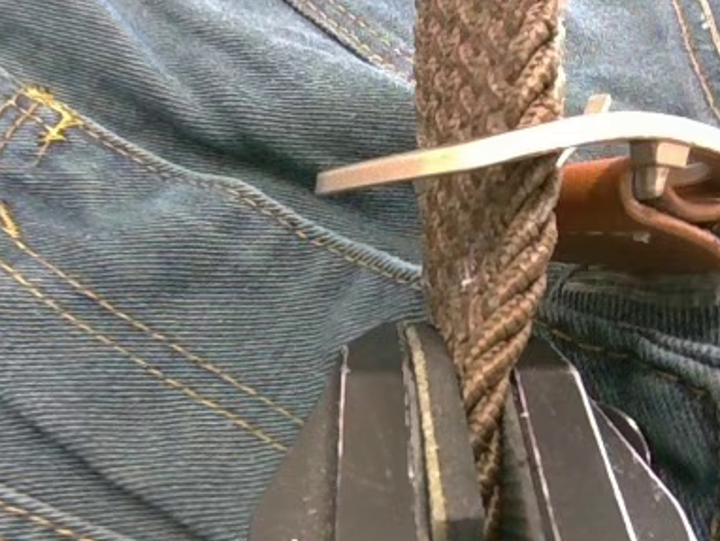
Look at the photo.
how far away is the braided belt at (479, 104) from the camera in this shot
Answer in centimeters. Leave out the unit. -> 8.0
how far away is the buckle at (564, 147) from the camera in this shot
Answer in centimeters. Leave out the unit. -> 7.0
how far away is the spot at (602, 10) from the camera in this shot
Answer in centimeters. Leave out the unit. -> 21.5
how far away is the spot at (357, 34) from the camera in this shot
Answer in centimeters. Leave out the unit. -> 20.0
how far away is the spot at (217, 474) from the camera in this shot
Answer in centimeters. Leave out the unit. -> 12.2
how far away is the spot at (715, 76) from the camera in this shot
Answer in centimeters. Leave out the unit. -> 19.4
